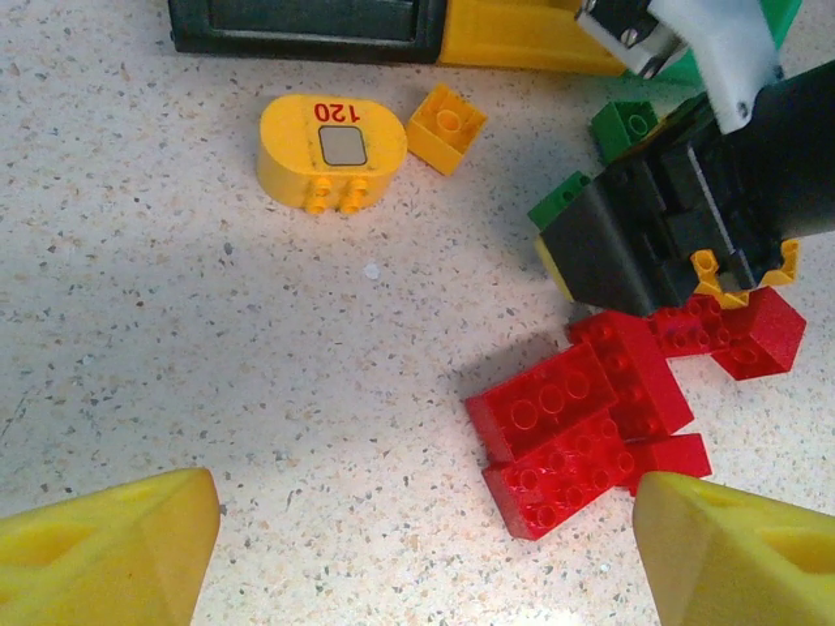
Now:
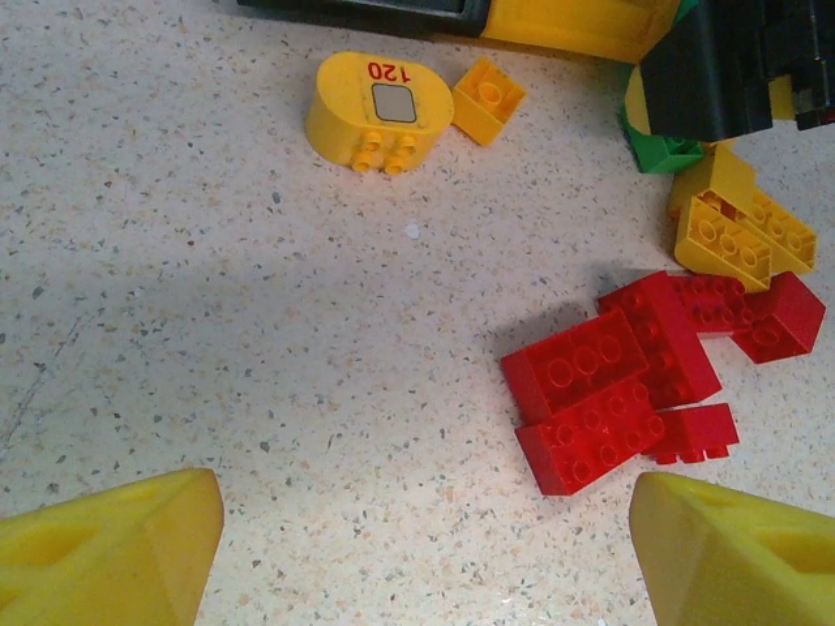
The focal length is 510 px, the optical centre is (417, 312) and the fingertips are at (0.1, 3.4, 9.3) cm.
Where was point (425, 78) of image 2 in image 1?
[376, 116]
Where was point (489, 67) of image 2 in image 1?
[448, 93]
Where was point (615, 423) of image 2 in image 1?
[582, 463]
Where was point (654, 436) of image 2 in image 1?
[623, 473]
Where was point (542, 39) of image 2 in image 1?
[503, 60]
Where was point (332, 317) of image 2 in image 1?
[289, 369]
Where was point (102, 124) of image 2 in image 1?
[43, 186]
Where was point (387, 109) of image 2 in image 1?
[336, 153]
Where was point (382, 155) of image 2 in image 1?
[337, 196]
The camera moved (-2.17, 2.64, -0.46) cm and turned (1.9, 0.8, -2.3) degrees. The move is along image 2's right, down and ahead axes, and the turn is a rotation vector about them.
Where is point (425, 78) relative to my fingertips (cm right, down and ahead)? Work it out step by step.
Same point in image 1: (376, 116)
Lens distortion: small
Without the rotation = (376, 116) rotated by (-1.9, -0.8, 2.3) degrees = (377, 133)
Shift in y = 133 − 78 = 55 px
Pixels from centre = 133 − 312 = -179 px
Depth = (focal length × move down − pixels from centre × move ahead) / shift = (510 × 2.64 − (-179) × (-0.46)) / 55 = (1346.4 − 82.34) / 55 = 1264.06 / 55 = 23.0 cm
Right of the camera = (x − centre x) × depth / focal length = (425 − 417) × 23.0 / 510 = 0.4 cm
Down from the camera = (y − centre y) × depth / focal length = (78 − 312) × 23.0 / 510 = -10.6 cm
Offset = (right, down, depth) − fingertips = (0.4, -10.6, 23.0) − (0.1, 3.4, 9.3) = (0.3, -14.0, 13.7) cm
Between the fingers? no
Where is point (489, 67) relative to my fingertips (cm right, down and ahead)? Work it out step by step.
Same point in image 1: (448, 93)
Lens distortion: small
Without the rotation = (448, 93) rotated by (-1.9, -0.8, 2.3) degrees = (449, 114)
Shift in y = 114 − 67 = 47 px
Pixels from centre = 114 − 312 = -198 px
Depth = (focal length × move down − pixels from centre × move ahead) / shift = (510 × 2.64 − (-198) × (-0.46)) / 47 = (1346.4 − 91.08) / 47 = 1255.32 / 47 = 26.7 cm
Right of the camera = (x − centre x) × depth / focal length = (489 − 417) × 26.7 / 510 = 3.8 cm
Down from the camera = (y − centre y) × depth / focal length = (67 − 312) × 26.7 / 510 = -12.8 cm
Offset = (right, down, depth) − fingertips = (3.8, -12.8, 26.7) − (0.1, 3.4, 9.3) = (3.7, -16.2, 17.4) cm
Between the fingers? no
